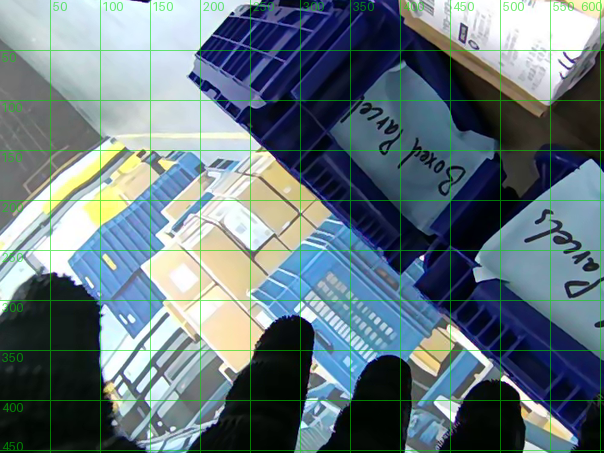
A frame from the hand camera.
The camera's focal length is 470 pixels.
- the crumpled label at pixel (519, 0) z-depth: 18.2 cm
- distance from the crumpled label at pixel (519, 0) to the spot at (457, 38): 6.2 cm
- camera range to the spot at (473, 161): 37.6 cm
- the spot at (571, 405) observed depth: 22.4 cm
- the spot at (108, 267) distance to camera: 66.0 cm
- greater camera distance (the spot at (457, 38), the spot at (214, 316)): the spot at (214, 316)
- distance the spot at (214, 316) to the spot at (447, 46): 43.9 cm
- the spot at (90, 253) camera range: 67.7 cm
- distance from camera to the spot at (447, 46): 25.8 cm
